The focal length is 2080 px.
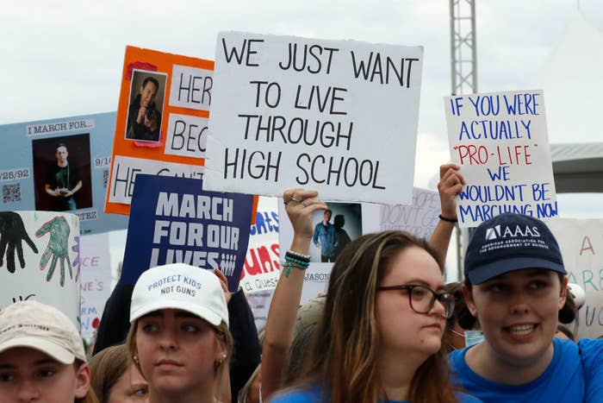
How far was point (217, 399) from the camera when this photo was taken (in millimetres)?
7102

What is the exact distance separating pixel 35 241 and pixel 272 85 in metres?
1.57

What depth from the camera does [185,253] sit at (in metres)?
10.3

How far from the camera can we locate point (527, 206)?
10.9 meters

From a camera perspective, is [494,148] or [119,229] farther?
[119,229]

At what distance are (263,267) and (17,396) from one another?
39.4 ft

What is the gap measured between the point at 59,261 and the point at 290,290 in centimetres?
185

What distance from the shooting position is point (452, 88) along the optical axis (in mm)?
36625

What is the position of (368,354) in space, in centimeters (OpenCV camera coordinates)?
(19, 44, 605)

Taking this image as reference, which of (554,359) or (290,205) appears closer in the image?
(554,359)

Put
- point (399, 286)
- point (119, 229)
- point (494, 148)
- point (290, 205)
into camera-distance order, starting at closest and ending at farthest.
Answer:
1. point (399, 286)
2. point (290, 205)
3. point (494, 148)
4. point (119, 229)

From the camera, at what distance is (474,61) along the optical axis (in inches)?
1435

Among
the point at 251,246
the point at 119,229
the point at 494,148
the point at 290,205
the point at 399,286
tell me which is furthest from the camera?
the point at 251,246

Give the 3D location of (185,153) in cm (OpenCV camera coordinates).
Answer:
(-65, -27, 1162)

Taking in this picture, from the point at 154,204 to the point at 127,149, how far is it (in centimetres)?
122

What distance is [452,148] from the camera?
10.9m

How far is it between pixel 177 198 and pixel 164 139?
1250 millimetres

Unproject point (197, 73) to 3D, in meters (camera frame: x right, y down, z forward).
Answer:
(-0.59, -0.73, 11.87)

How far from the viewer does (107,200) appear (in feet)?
37.2

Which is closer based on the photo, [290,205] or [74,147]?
[290,205]

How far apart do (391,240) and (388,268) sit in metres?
0.19

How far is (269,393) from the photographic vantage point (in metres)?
7.60

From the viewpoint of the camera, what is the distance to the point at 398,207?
59.5 feet
